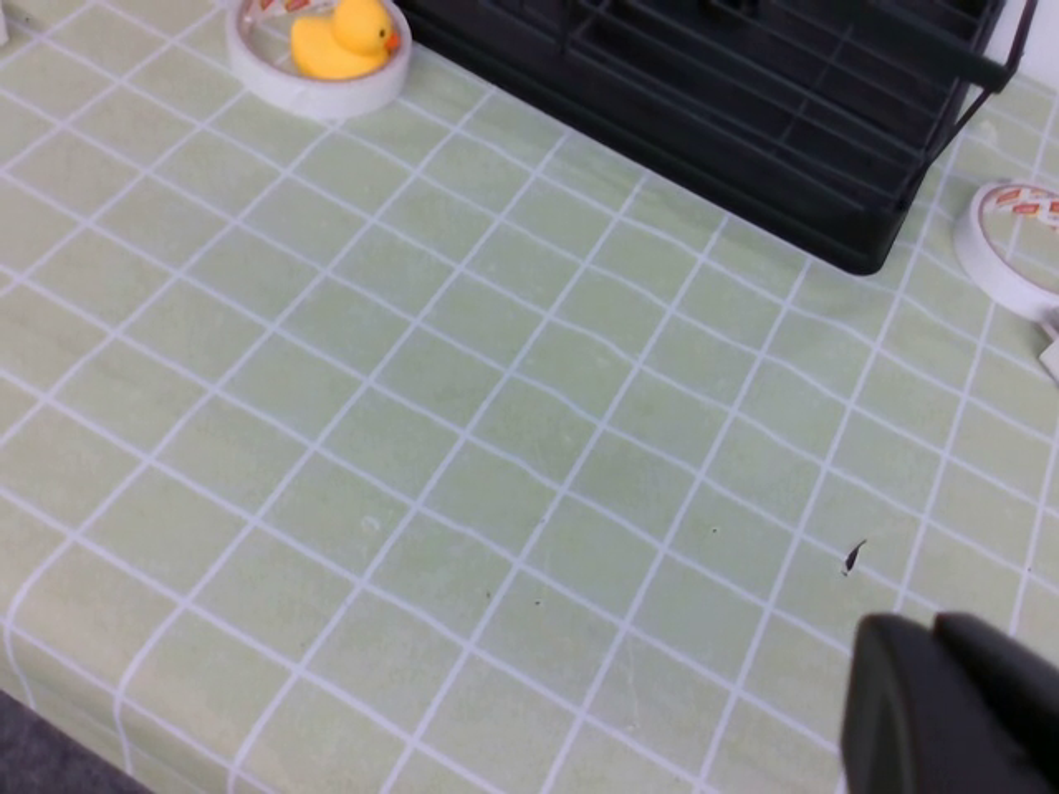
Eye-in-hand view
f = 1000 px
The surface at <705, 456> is 0 in above the table.
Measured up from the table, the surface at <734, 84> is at 1 in.
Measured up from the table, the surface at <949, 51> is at 5 in.
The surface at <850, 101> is 1 in above the table.
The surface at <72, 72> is 0 in above the table.
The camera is 14 in above the table.
